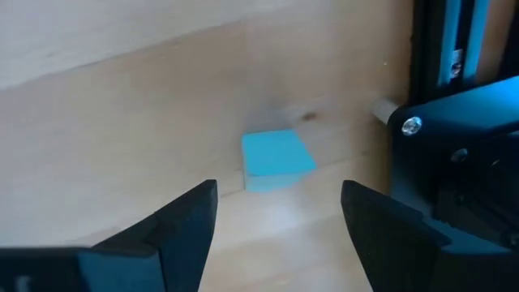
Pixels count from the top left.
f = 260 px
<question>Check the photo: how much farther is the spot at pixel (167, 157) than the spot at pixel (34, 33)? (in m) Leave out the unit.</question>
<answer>0.037</answer>
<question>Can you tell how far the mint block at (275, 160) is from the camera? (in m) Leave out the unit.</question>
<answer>0.127</answer>
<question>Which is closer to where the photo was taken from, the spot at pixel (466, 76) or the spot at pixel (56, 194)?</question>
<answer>spot at pixel (466, 76)</answer>
